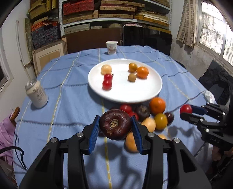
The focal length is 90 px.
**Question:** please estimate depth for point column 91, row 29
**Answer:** 101.0 centimeters.

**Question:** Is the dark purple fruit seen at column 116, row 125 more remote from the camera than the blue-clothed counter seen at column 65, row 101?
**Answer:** No.

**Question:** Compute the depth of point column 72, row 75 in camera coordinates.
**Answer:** 35.8 centimeters.

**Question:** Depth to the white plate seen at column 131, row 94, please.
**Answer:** 26.7 centimeters.

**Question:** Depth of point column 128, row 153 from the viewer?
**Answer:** 15.6 centimeters.

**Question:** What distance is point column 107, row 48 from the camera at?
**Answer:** 50.9 centimeters.

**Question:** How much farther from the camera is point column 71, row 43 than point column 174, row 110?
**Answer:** 81.2 centimeters.

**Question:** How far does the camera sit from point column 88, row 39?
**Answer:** 108.8 centimeters.

